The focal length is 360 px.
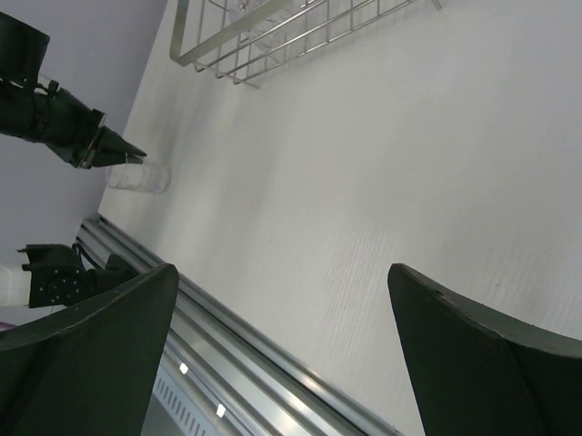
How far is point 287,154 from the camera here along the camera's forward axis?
410mm

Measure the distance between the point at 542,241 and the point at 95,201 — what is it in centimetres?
83.7

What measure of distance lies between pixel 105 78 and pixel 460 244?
30.75 inches

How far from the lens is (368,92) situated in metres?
0.353

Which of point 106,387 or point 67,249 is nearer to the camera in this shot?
point 106,387

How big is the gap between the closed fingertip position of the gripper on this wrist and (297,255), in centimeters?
22.5

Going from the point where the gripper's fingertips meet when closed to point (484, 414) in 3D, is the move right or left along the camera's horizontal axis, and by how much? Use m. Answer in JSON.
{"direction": "right", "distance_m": 0.046}

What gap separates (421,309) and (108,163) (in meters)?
0.486

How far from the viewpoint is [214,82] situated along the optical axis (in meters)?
0.548

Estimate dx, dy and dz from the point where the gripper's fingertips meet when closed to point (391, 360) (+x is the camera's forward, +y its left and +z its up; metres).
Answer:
(0.138, -0.085, -0.093)

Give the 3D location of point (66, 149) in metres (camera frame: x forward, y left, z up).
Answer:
(0.450, 0.286, 0.091)

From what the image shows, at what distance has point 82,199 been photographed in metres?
0.783

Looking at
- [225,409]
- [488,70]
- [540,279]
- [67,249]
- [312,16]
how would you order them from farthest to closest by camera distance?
[67,249]
[312,16]
[225,409]
[488,70]
[540,279]

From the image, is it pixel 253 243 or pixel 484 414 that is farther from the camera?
pixel 253 243

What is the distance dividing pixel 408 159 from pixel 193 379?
0.361 meters

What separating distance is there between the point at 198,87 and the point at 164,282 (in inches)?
20.28

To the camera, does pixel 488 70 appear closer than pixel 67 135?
Yes

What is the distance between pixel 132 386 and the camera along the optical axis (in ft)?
0.348

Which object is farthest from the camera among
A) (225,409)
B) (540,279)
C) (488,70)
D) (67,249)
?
(67,249)

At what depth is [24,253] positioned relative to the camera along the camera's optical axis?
0.469m

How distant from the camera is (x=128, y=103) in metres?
0.796

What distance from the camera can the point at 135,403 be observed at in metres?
0.108

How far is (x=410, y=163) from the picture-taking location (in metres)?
0.309

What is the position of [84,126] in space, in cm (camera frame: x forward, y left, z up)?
(44.4, 26.0, 11.9)

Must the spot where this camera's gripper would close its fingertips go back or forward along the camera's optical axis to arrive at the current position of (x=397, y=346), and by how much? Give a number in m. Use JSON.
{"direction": "forward", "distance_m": 0.137}

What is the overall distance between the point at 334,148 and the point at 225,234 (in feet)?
0.593

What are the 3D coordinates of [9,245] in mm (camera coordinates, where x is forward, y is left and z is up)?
(710, 568, -50)
